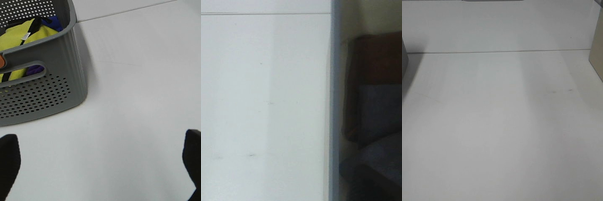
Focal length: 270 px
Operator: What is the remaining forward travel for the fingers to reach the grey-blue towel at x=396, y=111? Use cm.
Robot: ~23.8 centimeters
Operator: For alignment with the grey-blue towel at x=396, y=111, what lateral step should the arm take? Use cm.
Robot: 18.5 centimeters to the right
